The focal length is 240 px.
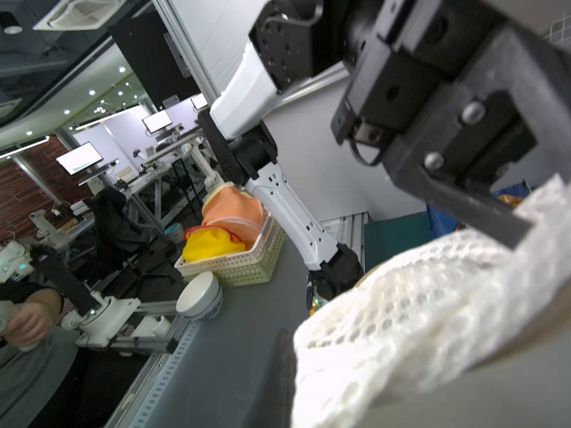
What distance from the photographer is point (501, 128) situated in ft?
0.324

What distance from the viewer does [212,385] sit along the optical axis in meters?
0.523

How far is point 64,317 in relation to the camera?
75.0 cm

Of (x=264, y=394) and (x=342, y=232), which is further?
(x=342, y=232)

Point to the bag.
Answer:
(405, 296)

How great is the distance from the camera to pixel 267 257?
69.9 cm

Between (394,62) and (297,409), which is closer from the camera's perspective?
(297,409)

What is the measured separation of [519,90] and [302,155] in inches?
25.27

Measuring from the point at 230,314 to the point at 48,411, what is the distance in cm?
52.5

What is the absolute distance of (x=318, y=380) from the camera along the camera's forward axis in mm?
68

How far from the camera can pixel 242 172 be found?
39.1 cm

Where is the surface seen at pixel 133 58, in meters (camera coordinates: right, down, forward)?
(-0.427, -0.409, 0.678)

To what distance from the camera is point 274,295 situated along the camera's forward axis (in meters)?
0.651

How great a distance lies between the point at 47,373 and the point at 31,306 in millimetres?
224

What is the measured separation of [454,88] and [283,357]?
0.121 m

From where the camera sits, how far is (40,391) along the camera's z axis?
0.668 metres

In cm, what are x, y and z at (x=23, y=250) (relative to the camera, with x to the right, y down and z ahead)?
(-72.4, 9.3, 69.1)
